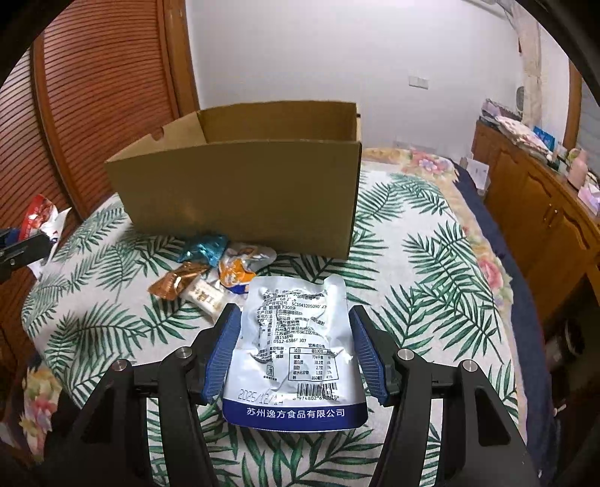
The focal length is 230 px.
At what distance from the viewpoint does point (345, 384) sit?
90 mm

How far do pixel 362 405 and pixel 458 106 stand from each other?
86.40 inches

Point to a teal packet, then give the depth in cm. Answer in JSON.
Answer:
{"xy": [204, 248], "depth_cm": 23.4}

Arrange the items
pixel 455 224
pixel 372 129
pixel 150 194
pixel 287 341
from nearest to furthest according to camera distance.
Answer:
pixel 287 341 < pixel 150 194 < pixel 455 224 < pixel 372 129

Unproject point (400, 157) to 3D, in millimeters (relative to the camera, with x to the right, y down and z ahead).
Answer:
(545, -466, 1039)

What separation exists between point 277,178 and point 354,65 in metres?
1.849

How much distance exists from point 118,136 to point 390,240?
1036mm

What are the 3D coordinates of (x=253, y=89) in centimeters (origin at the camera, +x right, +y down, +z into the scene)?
(-35.8, -137.4, 163.7)

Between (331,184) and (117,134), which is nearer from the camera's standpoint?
(331,184)

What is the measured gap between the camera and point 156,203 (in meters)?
0.236

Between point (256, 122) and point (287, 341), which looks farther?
point (256, 122)

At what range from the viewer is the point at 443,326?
168 millimetres

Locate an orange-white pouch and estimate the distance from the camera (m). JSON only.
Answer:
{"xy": [238, 269], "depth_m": 0.214}

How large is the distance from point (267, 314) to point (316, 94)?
1.971 metres

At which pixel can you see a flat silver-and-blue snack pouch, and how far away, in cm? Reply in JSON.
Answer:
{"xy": [296, 351], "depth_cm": 9.8}

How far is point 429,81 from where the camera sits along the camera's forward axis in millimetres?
1240

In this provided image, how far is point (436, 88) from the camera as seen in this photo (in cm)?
126.1

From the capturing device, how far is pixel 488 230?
2.068ft

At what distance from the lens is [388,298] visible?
198 mm

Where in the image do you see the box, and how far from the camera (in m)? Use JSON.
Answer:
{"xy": [239, 187], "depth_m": 0.197}

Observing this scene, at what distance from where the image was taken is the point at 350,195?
18.0cm

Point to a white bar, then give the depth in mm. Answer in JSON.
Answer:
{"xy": [204, 296], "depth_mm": 190}
